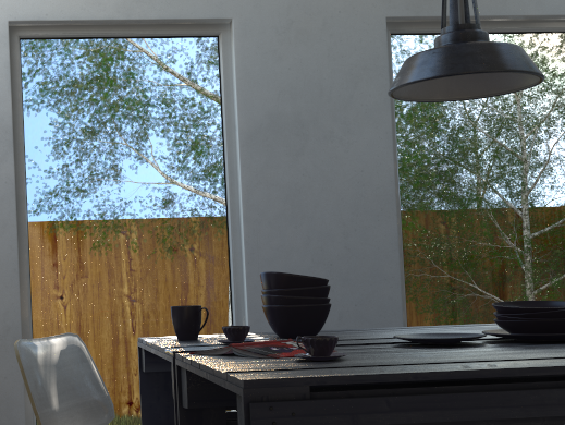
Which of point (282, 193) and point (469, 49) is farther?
point (282, 193)

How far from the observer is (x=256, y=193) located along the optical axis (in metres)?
4.22

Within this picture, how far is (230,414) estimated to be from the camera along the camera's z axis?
335 centimetres

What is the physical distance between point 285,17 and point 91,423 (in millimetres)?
2078

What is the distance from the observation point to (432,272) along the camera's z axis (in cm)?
449

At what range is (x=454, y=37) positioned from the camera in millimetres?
2902

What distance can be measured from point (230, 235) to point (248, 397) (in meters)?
2.47

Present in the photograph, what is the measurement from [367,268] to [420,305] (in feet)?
1.06

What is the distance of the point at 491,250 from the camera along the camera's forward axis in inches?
180

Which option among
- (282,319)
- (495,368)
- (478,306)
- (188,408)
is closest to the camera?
(495,368)

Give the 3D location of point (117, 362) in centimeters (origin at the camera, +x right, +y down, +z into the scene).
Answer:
(-72, 65, 408)

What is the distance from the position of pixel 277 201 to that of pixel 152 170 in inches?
22.0

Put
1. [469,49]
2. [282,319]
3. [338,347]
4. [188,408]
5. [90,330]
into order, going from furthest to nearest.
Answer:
[90,330], [282,319], [469,49], [338,347], [188,408]

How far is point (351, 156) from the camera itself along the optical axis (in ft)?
14.3

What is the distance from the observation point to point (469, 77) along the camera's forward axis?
3135mm

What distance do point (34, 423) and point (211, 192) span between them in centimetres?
128

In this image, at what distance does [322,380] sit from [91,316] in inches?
95.5

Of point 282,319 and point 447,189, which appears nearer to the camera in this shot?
point 282,319

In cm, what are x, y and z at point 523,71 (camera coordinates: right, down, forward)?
(64, -38, 279)

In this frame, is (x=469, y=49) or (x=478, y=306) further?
(x=478, y=306)

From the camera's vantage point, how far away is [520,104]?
466 cm

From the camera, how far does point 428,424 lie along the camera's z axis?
1.88 m

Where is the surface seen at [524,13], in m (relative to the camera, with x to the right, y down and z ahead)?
(1.07, -0.89, 4.62)
